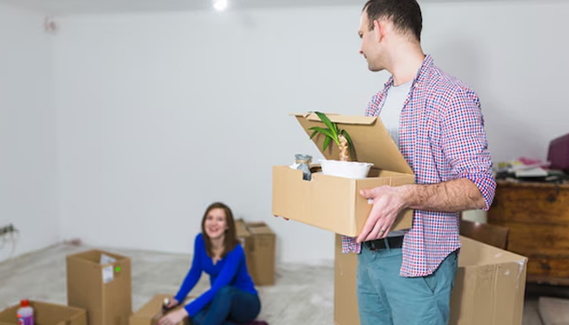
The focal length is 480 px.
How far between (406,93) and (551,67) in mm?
2498

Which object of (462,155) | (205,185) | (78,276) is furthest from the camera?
(205,185)

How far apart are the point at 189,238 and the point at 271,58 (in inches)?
62.7

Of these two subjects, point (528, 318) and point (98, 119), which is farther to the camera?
point (98, 119)

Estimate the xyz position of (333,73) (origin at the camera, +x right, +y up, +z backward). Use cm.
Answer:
(37, 67, -358)

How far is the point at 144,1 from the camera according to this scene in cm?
346

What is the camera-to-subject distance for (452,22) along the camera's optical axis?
11.0 ft

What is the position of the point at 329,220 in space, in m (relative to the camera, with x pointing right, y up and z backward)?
(0.11, -0.14, -1.19)

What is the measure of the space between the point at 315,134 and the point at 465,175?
1.46 feet

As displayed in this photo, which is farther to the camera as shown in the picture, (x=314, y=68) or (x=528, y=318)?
(x=314, y=68)

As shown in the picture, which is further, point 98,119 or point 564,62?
point 98,119

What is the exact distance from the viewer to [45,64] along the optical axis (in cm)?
397

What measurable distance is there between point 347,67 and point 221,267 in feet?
6.02

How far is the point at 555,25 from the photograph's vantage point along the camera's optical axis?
3.26m

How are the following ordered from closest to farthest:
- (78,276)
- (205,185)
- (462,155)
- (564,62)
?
(462,155) < (78,276) < (564,62) < (205,185)

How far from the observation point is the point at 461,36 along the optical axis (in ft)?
11.0

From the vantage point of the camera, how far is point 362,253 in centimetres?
139

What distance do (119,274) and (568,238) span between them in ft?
8.08

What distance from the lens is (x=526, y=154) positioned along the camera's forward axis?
335 centimetres

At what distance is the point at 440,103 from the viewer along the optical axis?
1.17 meters

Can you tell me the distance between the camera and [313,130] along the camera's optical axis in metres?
1.44

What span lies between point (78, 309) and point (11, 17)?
2.55 m

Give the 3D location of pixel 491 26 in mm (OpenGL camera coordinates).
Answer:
(1434, 944, -3318)
